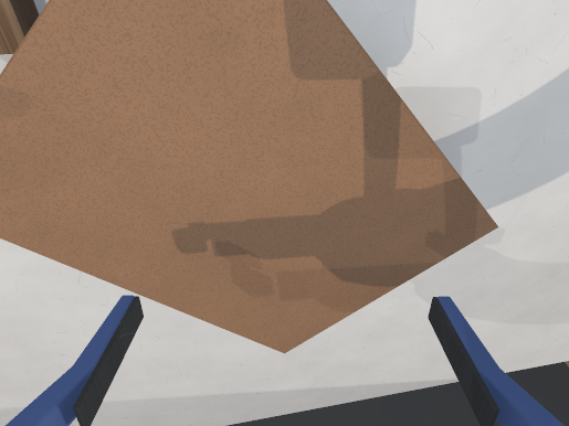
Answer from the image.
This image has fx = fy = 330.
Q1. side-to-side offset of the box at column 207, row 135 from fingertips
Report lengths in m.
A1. left: 0.032m

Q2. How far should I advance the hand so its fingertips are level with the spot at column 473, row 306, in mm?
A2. roughly 194mm

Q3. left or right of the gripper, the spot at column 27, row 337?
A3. left

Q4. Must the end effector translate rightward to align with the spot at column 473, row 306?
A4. yes

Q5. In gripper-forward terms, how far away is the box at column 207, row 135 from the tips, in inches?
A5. roughly 1.7in

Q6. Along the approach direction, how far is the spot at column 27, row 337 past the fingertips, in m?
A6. roughly 0.127m

